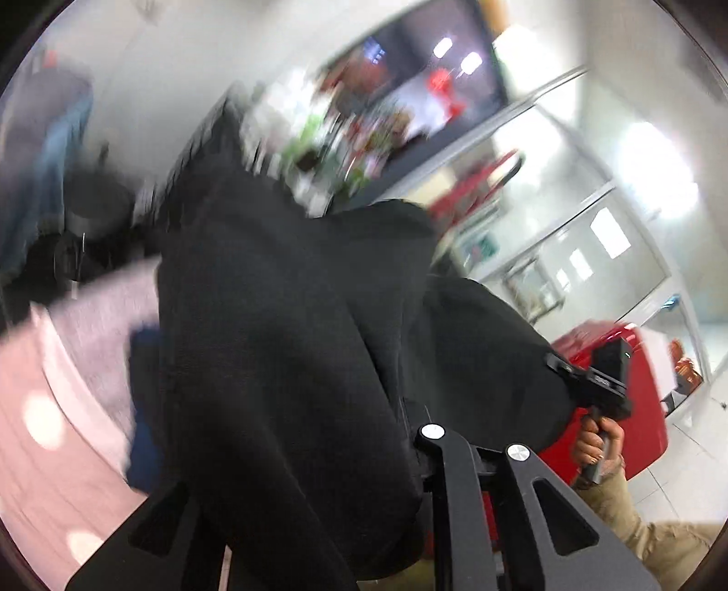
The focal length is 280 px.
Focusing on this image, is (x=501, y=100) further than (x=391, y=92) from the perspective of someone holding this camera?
No

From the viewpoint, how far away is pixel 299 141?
2.317 ft

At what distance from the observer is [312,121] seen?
675mm

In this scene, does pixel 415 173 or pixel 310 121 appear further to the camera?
pixel 415 173

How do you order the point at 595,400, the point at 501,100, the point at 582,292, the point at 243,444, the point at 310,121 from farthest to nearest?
the point at 582,292
the point at 501,100
the point at 310,121
the point at 595,400
the point at 243,444

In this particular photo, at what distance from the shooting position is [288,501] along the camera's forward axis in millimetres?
50

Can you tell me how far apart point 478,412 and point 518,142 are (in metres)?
2.40

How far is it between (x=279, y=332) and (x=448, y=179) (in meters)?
2.04

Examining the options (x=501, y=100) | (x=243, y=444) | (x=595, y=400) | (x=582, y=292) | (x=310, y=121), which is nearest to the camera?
(x=243, y=444)

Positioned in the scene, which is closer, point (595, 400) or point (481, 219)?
point (595, 400)

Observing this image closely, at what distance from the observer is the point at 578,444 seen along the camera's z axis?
0.920 feet

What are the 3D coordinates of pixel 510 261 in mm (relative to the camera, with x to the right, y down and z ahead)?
(1599, -386, 2751)

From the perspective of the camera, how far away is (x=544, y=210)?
8.351 feet

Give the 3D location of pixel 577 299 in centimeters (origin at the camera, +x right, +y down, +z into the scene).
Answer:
(243.2, 1.6, 252.8)

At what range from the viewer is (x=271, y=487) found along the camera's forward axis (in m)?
0.05

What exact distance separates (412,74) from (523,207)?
2.47 metres

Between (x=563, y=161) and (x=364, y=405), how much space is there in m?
3.53

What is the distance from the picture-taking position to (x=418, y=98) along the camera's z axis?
302.2cm

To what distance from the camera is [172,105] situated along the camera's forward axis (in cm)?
63.4

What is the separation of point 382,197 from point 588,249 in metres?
2.60

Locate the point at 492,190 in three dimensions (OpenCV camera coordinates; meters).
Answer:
(1.068, -0.885, 2.062)

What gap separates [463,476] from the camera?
2.23 inches
